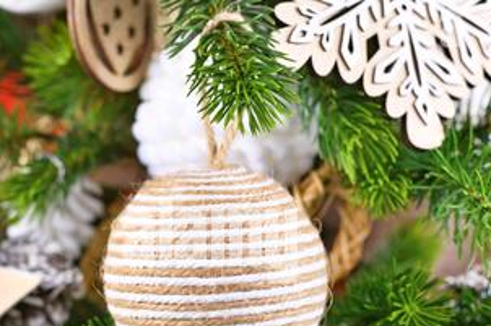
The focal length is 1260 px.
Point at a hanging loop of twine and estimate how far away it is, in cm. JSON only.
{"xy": [208, 127], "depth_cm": 44.3}
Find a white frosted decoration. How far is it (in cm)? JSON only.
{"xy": [187, 130], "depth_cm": 49.6}
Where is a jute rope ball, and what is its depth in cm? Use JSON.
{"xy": [215, 278], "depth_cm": 41.9}
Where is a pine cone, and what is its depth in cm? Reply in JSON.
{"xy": [44, 295], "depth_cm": 54.5}
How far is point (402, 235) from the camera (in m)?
0.599
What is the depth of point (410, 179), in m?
0.475
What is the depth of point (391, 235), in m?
0.596
